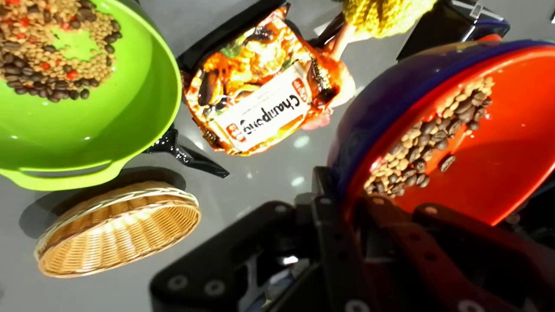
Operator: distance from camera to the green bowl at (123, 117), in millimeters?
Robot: 335mm
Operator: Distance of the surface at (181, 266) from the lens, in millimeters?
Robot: 90mm
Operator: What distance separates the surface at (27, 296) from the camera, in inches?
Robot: 24in
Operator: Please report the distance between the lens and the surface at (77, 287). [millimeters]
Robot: 657mm
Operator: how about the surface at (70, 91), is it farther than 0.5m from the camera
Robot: No
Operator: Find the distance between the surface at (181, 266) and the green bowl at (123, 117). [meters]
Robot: 0.29m
